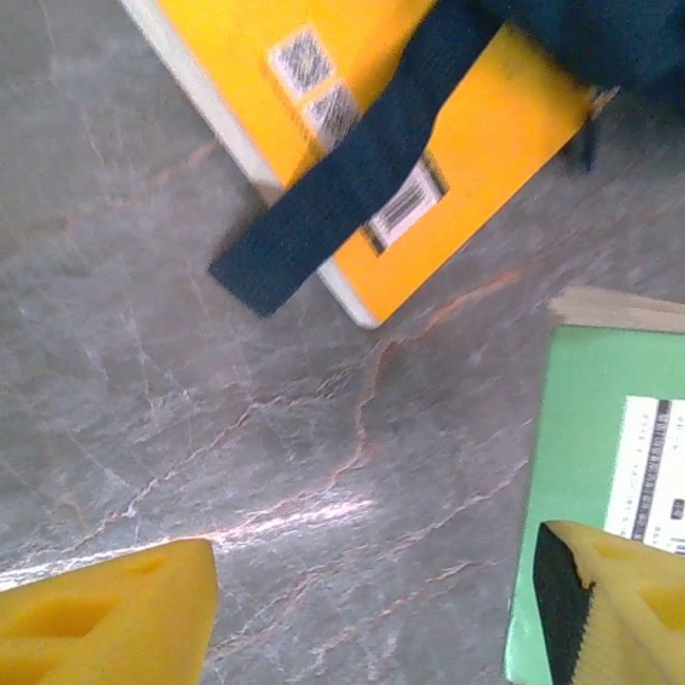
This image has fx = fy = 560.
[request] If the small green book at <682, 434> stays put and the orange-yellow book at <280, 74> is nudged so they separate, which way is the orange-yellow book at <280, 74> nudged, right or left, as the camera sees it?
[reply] left
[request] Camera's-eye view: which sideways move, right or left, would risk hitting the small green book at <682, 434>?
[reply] right
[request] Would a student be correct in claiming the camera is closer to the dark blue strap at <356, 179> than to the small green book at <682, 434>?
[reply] no
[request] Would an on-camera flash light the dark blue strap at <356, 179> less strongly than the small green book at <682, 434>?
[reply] yes
